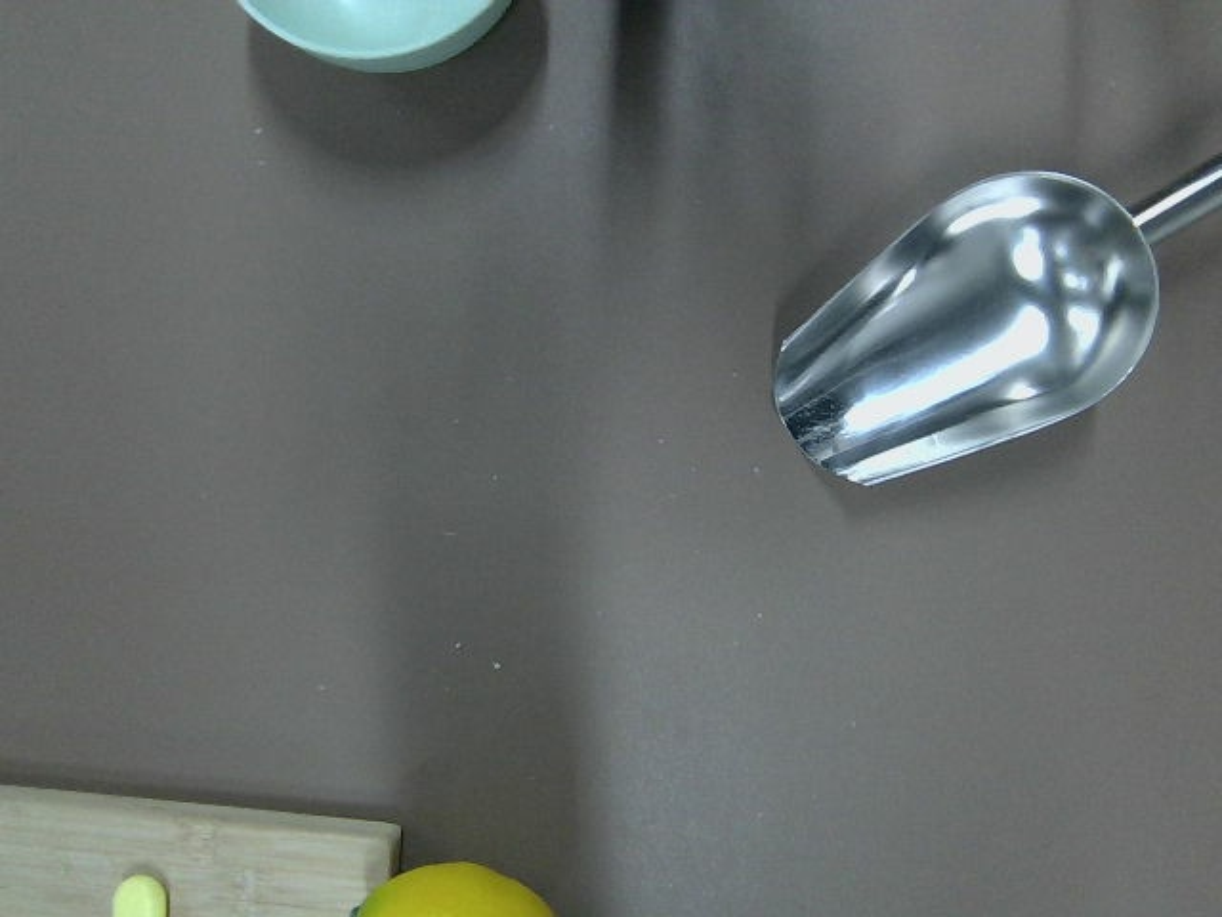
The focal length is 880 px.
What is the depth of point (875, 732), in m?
0.387
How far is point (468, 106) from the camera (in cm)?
39.5
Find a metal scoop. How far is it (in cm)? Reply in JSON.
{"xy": [1007, 310], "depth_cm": 35.5}
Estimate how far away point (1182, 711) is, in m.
0.380
